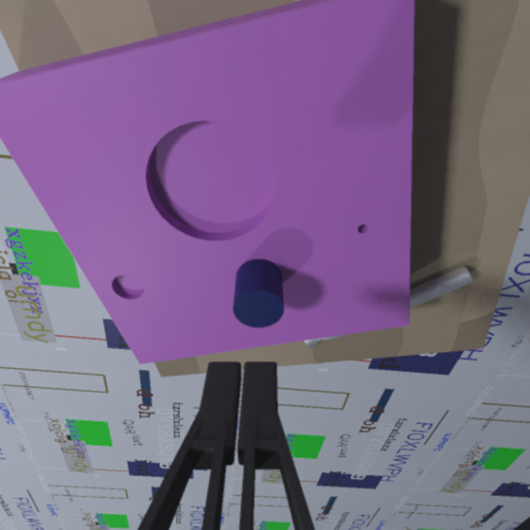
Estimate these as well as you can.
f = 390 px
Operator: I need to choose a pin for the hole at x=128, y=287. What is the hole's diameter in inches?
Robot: 0.6
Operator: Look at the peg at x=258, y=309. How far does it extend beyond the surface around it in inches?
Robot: 0.9
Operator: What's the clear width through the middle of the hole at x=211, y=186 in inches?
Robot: 2.2
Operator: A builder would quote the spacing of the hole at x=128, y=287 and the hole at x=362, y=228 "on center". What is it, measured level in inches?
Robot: 4.7
